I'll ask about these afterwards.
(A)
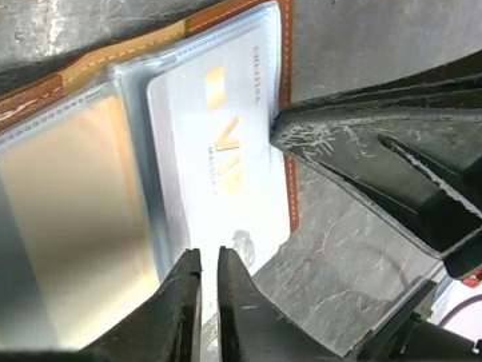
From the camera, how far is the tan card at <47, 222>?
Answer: 12.0 cm.
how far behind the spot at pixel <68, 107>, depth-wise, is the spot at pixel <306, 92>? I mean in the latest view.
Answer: 10.0 cm.
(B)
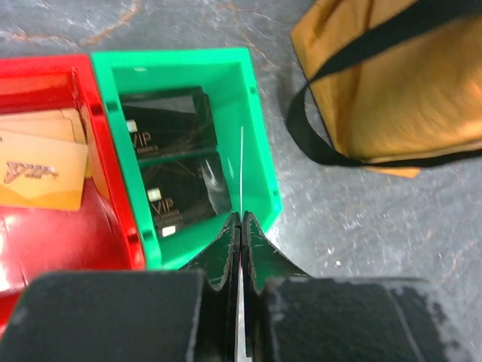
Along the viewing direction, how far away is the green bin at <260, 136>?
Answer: 25.3 cm.
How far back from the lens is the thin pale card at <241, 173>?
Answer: 28.0 cm.
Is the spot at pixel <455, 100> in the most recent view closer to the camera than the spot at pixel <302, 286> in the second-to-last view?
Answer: Yes.
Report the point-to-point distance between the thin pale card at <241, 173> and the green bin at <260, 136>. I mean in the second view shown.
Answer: 4.5 cm.
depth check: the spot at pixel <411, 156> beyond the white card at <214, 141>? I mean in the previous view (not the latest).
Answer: Yes.
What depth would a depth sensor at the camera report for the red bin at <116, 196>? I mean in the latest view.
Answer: 19.7 cm.
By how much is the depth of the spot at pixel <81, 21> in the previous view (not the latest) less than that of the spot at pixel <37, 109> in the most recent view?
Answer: 10.6 cm.
